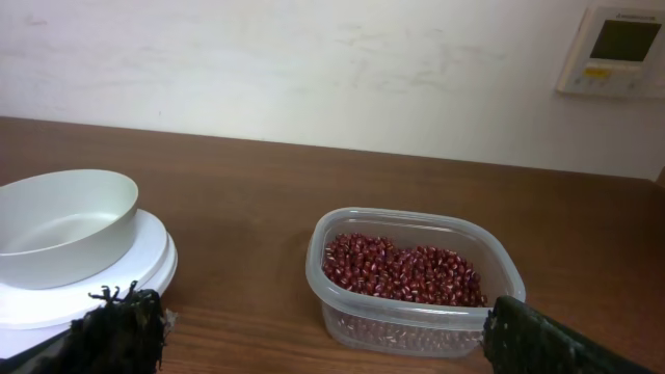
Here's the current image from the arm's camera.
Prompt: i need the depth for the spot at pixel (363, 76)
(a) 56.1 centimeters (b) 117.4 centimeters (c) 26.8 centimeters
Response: (a) 56.1 centimeters

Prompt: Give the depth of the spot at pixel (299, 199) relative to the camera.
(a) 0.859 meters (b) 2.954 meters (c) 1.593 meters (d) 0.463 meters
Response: (d) 0.463 meters

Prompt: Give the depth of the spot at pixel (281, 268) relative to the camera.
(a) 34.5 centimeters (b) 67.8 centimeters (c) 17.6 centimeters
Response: (a) 34.5 centimeters

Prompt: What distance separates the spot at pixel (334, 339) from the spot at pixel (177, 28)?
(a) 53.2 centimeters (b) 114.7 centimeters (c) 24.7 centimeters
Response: (a) 53.2 centimeters

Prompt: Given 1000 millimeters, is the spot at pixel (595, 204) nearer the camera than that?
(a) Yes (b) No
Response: (a) Yes

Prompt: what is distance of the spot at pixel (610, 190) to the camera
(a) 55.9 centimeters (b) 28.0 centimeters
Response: (a) 55.9 centimeters

